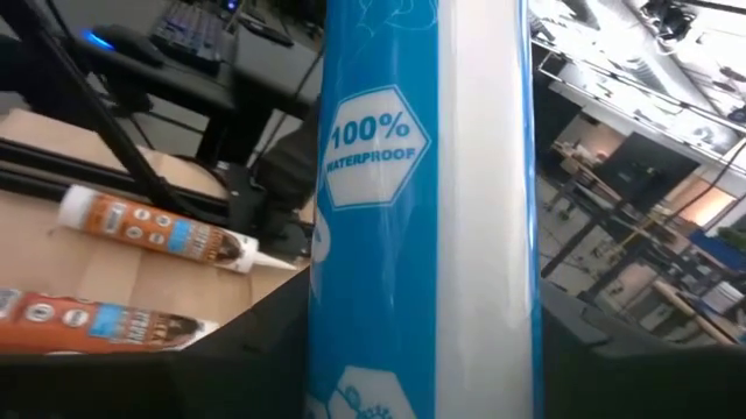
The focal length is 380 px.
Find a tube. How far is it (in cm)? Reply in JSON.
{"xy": [426, 307], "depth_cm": 6.2}
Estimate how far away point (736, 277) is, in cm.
224.0
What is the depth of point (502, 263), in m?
0.065
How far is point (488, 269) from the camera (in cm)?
6.4
